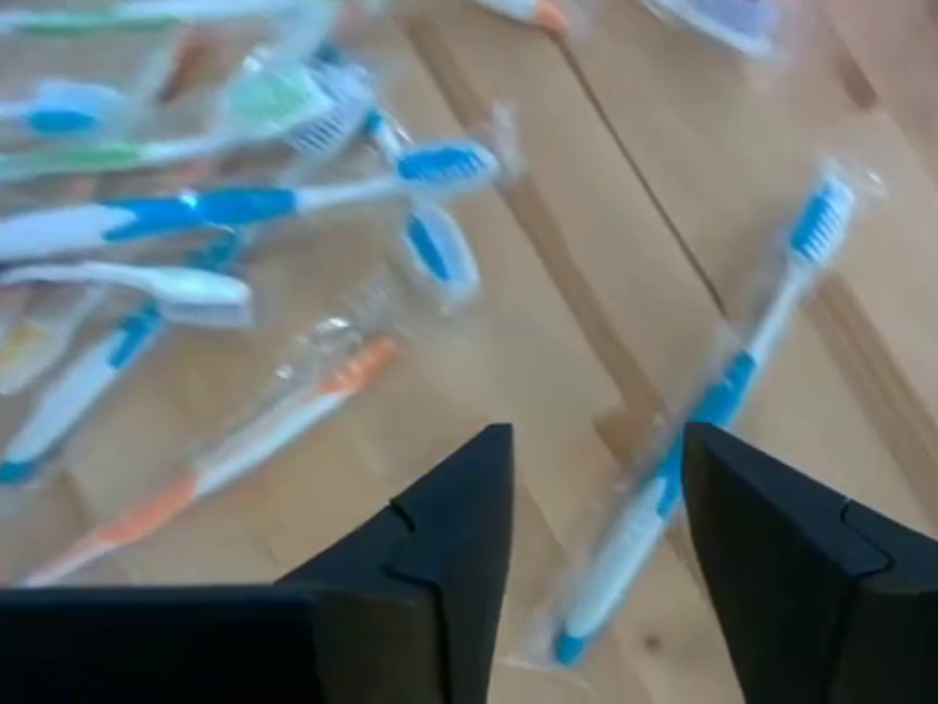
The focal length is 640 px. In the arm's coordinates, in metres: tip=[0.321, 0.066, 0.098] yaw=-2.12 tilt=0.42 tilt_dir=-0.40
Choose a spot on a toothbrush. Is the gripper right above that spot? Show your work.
Toothbrush: pixel (821, 227)
Where the gripper would land: (605, 418)
Gap right in the picture ≈ 0.068 m
Gap up in the picture ≈ 0.061 m
Picture right, in the arm's axes = (cos(yaw), sin(yaw)) = (cos(-2.12), sin(-2.12)) = (-0.522, -0.853)
Picture up, in the arm's axes = (-sin(yaw), cos(yaw)) = (0.853, -0.522)
Move = gap right × picture right + gap up × picture up = 0.068 × (-0.522, -0.853) + 0.061 × (0.853, -0.522) = (0.017, -0.090) m
Goal = tip + move = (0.321, 0.066) + (0.017, -0.090) = (0.338, -0.024) m
Distance to move = √(0.017² + (-0.090)²) = 0.092 m
Lined up (within 0.02 m)? 0.092 ≥ 0.02, so no
